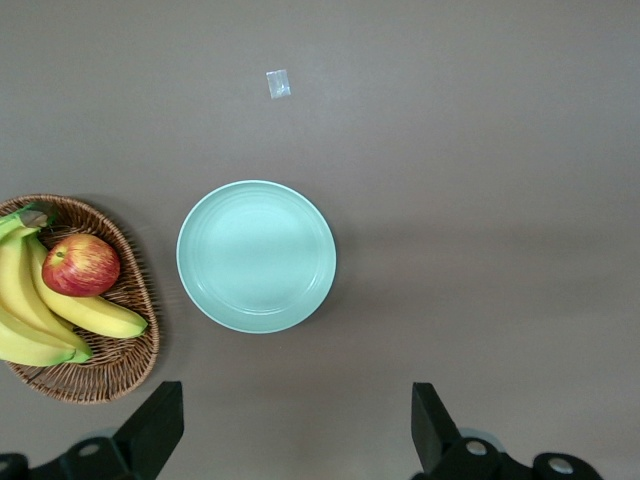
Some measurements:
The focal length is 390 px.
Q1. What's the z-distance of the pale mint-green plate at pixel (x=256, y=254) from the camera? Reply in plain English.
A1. The distance between the lens and the pale mint-green plate at pixel (x=256, y=254) is 19.8 inches.

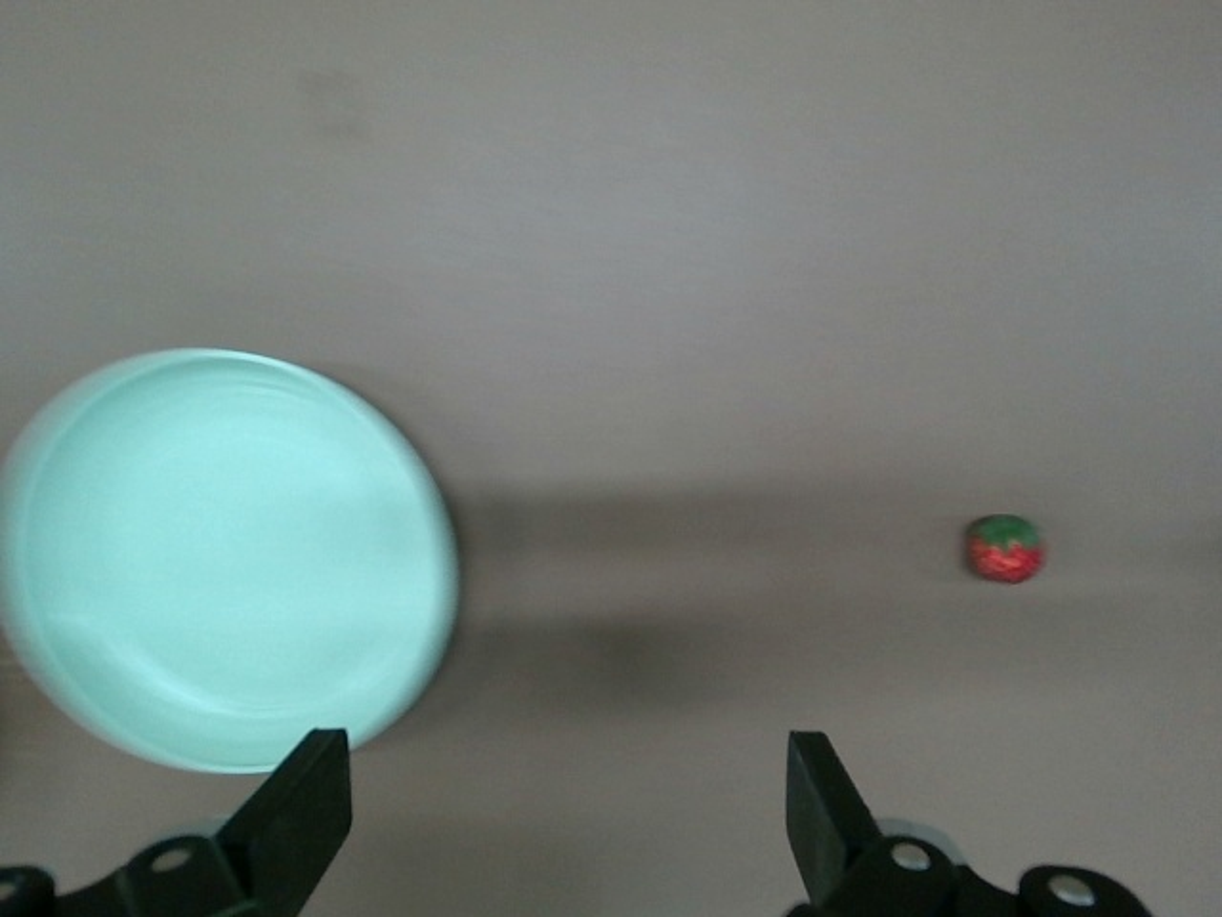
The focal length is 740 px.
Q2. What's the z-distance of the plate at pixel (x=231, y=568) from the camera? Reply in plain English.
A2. The distance between the lens and the plate at pixel (x=231, y=568) is 14.0 inches.

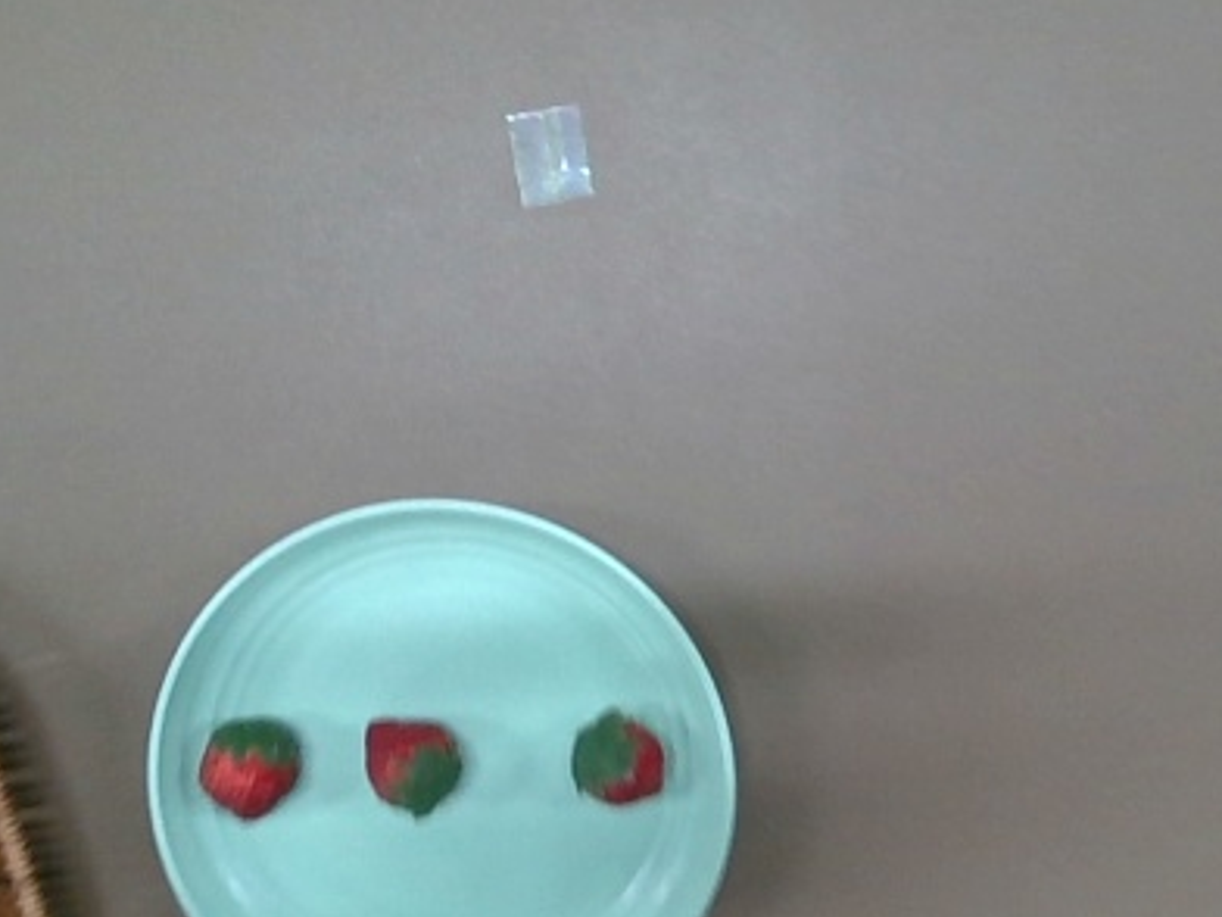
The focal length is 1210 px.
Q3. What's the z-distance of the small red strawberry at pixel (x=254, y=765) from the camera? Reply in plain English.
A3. The distance between the lens and the small red strawberry at pixel (x=254, y=765) is 15.7 inches.

